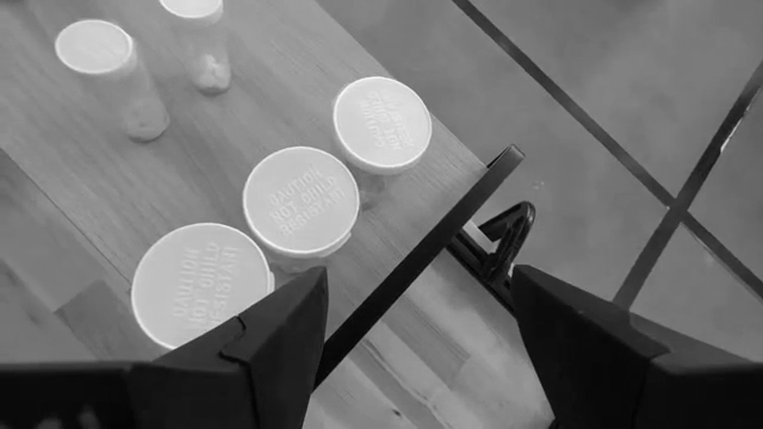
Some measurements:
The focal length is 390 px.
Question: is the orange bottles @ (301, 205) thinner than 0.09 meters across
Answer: yes

